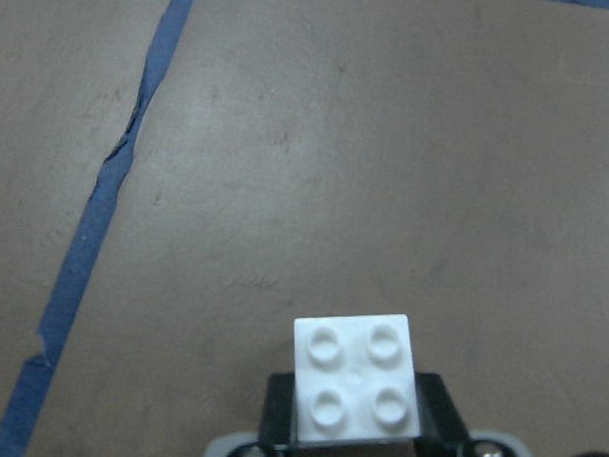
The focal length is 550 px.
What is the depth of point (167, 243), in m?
0.184
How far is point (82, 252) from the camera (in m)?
0.182
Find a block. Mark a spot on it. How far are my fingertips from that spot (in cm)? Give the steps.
Where the fingertips would meet: at (354, 408), depth ~ 16.0 cm
Block: at (355, 373), depth ~ 14.4 cm
Forward = object depth - fingertip depth = 14.4 - 16.0 = -1.6 cm
Right of the fingertips ~ -0.1 cm
Down from the fingertips ~ -1.5 cm
Straight-line distance = sqrt(forward**2 + right**2 + down**2) = sqrt((-1.6)**2 + (-0.1)**2 + (-1.5)**2) = 2.2 cm
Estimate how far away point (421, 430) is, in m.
0.144
